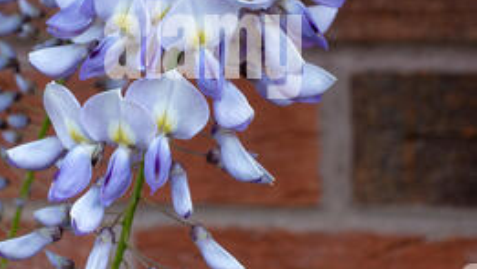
Comparing how far the surface at (315,129) and the wisteria petal at (99,260) are from the camera, the nearer is the wisteria petal at (99,260).
The camera depth at the white petal at (64,114) is 457 millimeters.
From the lens, the surface at (222,2) is about 442 millimeters away.
The depth of the surface at (167,22) is 440 millimeters.
